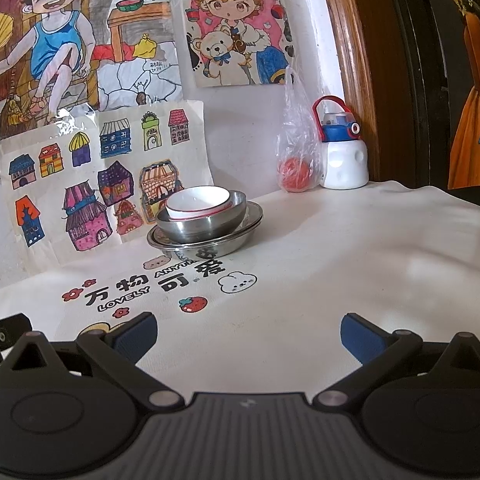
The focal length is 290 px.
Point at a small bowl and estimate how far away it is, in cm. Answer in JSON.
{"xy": [199, 201], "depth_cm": 38.5}
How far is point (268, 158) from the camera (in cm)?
59.3
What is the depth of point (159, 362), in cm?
20.8
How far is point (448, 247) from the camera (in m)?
0.29
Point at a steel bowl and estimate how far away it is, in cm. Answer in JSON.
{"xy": [203, 229], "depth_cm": 34.7}
